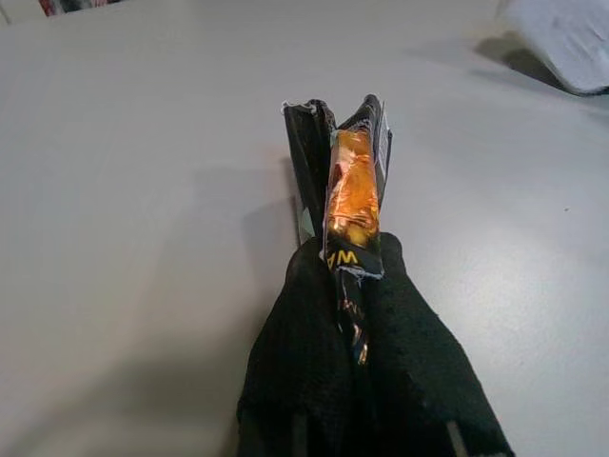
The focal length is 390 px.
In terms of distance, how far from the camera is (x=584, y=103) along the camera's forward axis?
0.188 m

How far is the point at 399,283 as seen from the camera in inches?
2.79

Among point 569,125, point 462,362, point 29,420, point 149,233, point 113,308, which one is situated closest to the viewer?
point 462,362

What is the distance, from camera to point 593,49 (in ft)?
0.629

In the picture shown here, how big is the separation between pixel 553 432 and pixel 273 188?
11.7cm

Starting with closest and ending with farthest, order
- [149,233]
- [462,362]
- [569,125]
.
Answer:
[462,362] < [149,233] < [569,125]

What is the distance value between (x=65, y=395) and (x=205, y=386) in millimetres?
38

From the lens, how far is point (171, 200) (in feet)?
0.522

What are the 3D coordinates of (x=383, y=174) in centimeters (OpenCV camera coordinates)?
(2.5, -1.7, 12.5)

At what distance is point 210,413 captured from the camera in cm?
9.7

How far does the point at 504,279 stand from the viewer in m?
0.120

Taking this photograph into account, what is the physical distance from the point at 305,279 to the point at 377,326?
0.017m

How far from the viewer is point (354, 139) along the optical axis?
0.097m

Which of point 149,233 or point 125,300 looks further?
point 149,233

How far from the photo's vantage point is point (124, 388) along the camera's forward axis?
104 mm

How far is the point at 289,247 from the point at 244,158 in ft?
0.195

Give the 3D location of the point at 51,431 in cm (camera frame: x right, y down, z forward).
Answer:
(-6.5, 5.2, 9.8)

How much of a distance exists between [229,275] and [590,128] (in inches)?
6.69

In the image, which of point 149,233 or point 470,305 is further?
point 149,233

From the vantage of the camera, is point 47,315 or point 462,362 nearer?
point 462,362

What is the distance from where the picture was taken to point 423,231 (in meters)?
0.137

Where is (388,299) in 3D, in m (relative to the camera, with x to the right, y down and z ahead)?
(0.014, 0.012, 0.067)

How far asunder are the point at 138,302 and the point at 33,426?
0.040 meters
